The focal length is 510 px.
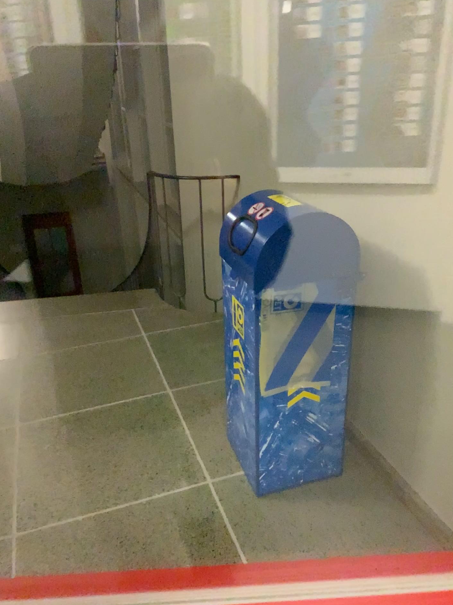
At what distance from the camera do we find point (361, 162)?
6.18 ft

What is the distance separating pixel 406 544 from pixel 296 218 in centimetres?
123

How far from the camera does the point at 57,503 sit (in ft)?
6.26

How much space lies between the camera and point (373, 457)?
2.12 meters

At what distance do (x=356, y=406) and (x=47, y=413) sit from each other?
1412 mm

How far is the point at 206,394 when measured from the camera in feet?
3.19

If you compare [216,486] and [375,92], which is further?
[216,486]

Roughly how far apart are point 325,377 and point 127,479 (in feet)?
2.49

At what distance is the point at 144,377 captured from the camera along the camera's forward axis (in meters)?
0.98

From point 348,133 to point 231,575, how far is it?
5.80 ft

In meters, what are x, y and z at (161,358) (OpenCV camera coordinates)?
(-0.11, 0.10, 0.90)

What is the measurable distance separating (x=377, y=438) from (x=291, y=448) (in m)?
0.40

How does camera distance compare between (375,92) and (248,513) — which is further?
(248,513)

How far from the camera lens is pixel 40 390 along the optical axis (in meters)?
2.60

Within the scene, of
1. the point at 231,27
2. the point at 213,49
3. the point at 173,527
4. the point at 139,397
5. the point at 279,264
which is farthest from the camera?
the point at 213,49

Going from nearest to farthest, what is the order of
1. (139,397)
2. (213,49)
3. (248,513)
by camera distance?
1. (139,397)
2. (248,513)
3. (213,49)

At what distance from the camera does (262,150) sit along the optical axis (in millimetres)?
851

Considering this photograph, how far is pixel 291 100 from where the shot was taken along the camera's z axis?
7.54ft

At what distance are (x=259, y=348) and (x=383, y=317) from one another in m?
0.53

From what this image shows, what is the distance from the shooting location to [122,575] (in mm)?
482

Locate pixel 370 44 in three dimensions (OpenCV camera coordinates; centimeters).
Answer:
(48, -86, 171)

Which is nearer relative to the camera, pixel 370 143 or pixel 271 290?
pixel 271 290

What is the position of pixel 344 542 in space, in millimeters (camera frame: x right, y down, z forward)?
(398, 809, 1751)
